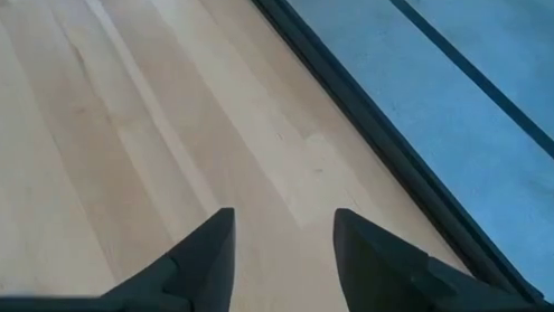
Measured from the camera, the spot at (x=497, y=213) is 1.381 m away.
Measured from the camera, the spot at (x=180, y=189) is 0.297 m away.
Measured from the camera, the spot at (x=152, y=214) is 0.282 m away.
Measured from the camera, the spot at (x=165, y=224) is 0.280 m away.
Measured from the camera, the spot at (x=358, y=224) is 0.095 m away.
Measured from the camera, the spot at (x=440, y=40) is 1.854 m away.
